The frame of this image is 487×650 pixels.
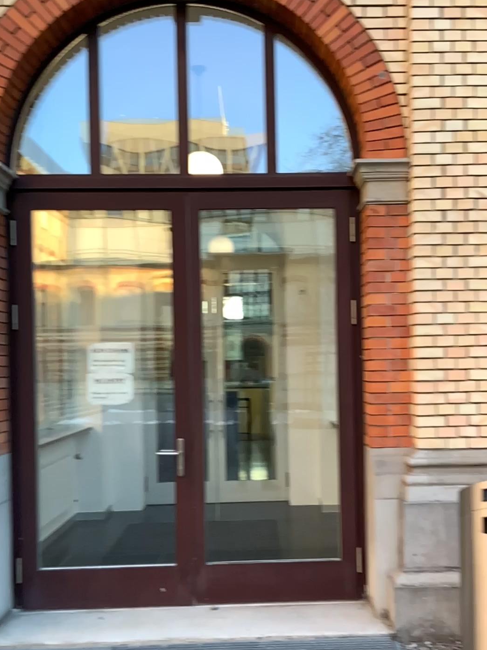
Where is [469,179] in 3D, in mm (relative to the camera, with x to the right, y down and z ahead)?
(1396, -898, 4604)

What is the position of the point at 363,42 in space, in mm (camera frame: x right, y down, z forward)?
(766, -1783, 4789)

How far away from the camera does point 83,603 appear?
473 centimetres

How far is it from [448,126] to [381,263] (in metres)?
0.93

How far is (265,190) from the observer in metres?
4.96

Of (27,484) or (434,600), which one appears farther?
(27,484)

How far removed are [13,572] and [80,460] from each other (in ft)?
2.65

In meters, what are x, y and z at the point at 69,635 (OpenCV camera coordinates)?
(-1.01, 1.81, 4.31)

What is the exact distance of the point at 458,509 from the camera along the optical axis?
4336 mm

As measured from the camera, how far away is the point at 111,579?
4.87m

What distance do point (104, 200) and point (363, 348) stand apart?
196cm

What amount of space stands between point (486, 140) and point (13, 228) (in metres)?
3.01

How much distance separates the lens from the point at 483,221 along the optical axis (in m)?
4.56

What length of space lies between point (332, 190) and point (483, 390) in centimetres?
163

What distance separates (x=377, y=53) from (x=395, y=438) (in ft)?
7.97

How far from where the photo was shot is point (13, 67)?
4.82 metres

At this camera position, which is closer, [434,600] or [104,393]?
[434,600]

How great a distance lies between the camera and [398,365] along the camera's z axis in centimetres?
461

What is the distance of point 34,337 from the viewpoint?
4.80 m

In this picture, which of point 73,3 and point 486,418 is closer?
point 486,418

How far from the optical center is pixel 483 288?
453 cm
